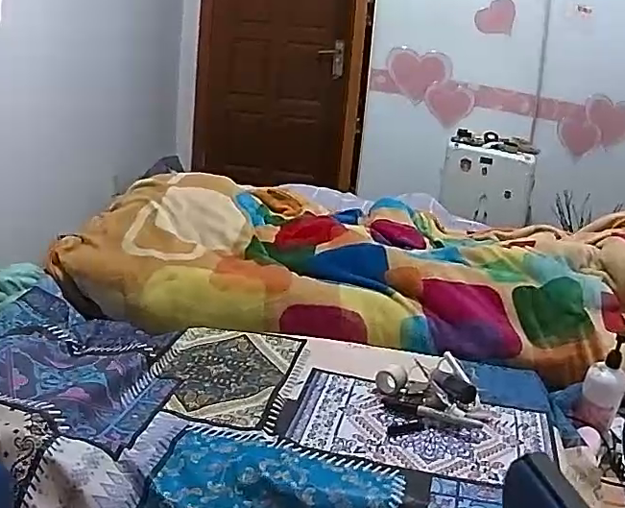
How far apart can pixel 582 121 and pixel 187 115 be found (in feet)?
6.99

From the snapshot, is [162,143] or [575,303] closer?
[575,303]

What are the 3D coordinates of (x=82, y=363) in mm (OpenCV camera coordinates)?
(-298, 141, 715)

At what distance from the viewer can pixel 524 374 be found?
837mm

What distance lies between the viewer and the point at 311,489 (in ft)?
1.87

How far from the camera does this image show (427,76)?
249.4 centimetres

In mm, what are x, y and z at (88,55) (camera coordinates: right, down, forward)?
(-871, -806, 2136)

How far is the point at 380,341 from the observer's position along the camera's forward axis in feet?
3.04

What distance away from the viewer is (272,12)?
120.71 inches

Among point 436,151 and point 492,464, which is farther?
point 436,151

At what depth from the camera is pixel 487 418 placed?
0.72 meters

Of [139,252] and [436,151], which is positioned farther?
[436,151]

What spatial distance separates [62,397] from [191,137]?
2887 mm

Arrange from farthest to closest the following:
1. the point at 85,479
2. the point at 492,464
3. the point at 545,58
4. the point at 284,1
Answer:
the point at 284,1 → the point at 545,58 → the point at 492,464 → the point at 85,479

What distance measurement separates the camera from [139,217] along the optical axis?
1104mm

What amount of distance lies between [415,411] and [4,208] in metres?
1.56

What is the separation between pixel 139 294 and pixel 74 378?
0.31 meters

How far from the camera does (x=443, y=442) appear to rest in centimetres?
66.3

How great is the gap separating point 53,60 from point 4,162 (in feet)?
1.46

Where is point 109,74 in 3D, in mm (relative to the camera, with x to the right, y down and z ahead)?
(-854, -785, 2350)

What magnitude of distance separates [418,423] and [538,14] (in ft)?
7.51

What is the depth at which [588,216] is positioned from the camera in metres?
2.58

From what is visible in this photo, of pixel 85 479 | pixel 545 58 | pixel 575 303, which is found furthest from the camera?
pixel 545 58
